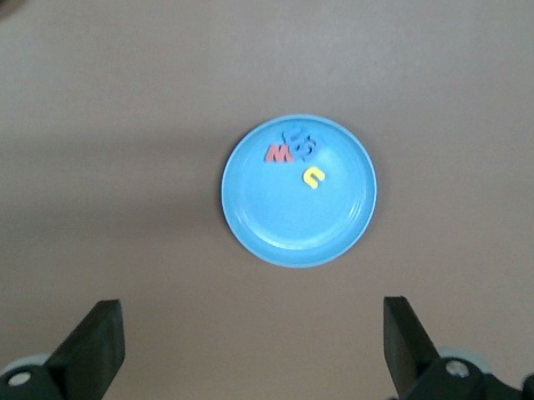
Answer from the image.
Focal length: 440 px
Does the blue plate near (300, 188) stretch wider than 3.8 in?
Yes.

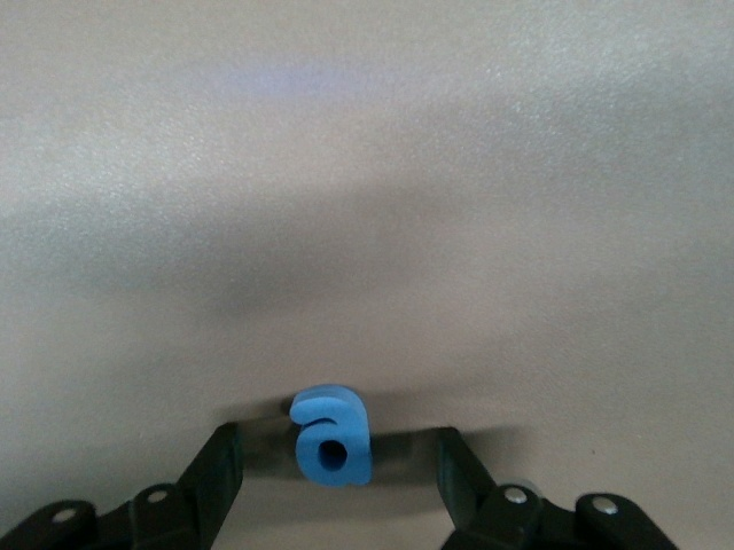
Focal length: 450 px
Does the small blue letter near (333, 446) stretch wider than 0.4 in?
Yes.

